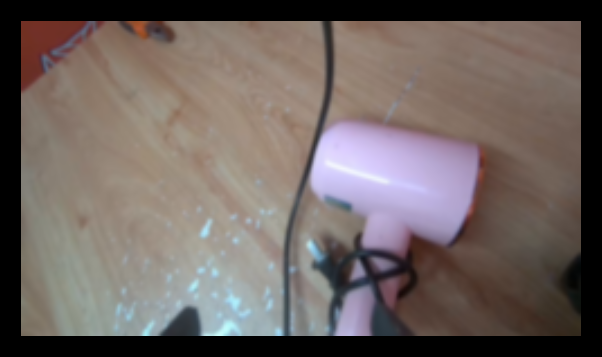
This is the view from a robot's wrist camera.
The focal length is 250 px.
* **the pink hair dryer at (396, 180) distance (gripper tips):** 0.145 metres
